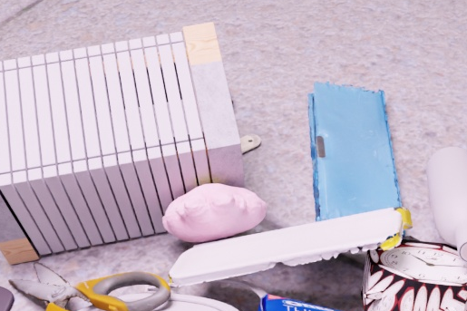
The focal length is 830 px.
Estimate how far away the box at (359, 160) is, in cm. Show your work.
Edges: (326, 82), (347, 215)
Actual size ≈ 14.4 cm
Apparent size = √((347 − 326)² + (215 − 82)²) = 135 px
Depth = focal length × actual size ÷ apparent size = 830 × 14.4 ÷ 135 = 88.5 cm
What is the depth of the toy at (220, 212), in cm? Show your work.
Edges: (162, 222), (265, 201)
Actual size ≈ 9.8 cm
Apparent size = √((265 − 162)² + (222 − 201)²) = 105 px
Depth = focal length × actual size ÷ apparent size = 830 × 9.8 ÷ 105 = 77.5 cm
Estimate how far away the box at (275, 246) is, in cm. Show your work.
Edges: (170, 270), (410, 223)
Actual size ≈ 21.9 cm
Apparent size = √((410 − 170)² + (270 − 223)²) = 245 px
Depth = focal length × actual size ÷ apparent size = 830 × 21.9 ÷ 245 = 74.2 cm
